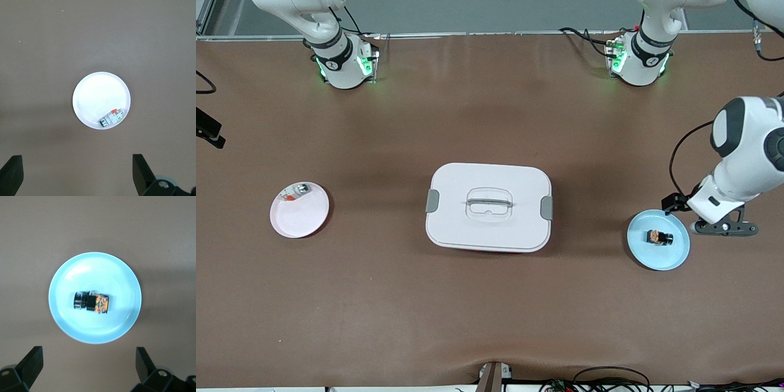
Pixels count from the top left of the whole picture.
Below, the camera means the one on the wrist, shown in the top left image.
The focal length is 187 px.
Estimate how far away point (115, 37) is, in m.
0.599
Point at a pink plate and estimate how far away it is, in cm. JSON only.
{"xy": [94, 95], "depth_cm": 60.9}
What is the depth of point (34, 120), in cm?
61.4
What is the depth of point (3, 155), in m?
0.620
